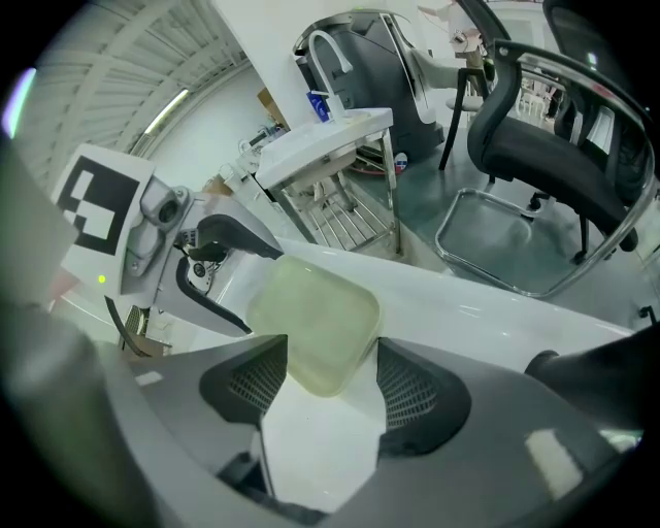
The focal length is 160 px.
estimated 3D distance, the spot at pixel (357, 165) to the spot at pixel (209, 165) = 172.1 inches.
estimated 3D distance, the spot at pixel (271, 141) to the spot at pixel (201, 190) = 148.0 inches.
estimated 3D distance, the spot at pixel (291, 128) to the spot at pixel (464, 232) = 54.9 inches.
